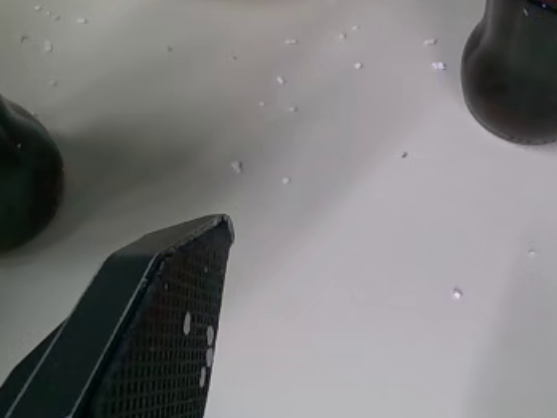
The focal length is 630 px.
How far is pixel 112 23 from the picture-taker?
0.28 m

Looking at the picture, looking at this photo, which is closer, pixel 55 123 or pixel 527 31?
pixel 527 31

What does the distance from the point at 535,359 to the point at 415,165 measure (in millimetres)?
85

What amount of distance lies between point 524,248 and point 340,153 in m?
0.08

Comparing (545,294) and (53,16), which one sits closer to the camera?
(545,294)

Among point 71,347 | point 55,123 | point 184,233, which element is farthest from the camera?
point 55,123

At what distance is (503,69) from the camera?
0.21 metres

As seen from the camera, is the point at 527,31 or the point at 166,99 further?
the point at 166,99

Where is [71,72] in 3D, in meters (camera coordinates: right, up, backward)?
(-0.084, 0.056, -0.270)

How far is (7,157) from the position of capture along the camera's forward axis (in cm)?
21.9

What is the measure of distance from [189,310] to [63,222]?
17.1 centimetres

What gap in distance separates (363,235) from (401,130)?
0.05m

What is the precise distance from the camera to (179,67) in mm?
268

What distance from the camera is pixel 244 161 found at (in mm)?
247

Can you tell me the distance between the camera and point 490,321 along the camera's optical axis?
21.4 centimetres

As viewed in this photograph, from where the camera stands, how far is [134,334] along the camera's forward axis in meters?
0.07

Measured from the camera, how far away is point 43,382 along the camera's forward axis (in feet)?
0.21

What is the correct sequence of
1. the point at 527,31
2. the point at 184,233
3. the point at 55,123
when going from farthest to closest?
the point at 55,123 > the point at 527,31 > the point at 184,233

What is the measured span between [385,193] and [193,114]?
83 mm

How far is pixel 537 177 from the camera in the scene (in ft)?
0.78

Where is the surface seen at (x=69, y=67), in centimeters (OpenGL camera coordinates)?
(-8.5, 5.8, -27.1)

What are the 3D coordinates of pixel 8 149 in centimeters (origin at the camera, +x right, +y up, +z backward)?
(-8.8, 2.0, -22.0)

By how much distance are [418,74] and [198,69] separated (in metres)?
0.09
